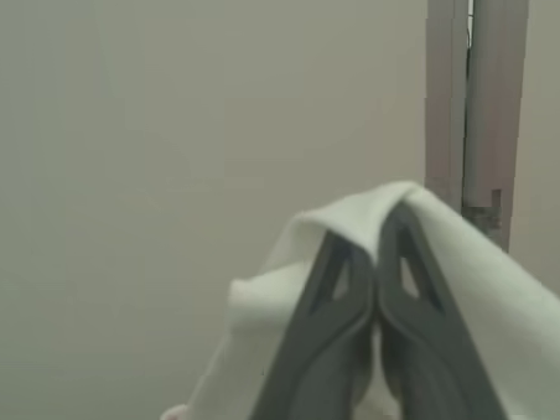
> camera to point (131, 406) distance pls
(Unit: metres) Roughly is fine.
Roughly 0.50 m from the viewpoint.
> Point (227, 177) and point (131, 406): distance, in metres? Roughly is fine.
Straight line: 0.20 m.
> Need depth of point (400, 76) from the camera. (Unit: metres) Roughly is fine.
0.42 m.
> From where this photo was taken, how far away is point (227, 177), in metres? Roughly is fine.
0.43 m or so.
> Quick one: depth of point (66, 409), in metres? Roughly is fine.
The depth is 0.49 m.
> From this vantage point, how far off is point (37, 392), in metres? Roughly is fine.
Somewhere near 0.48 m.
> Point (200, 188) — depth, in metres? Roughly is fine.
Point (200, 188) sits about 0.43 m away.
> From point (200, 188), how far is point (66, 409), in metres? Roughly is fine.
Close to 0.20 m.
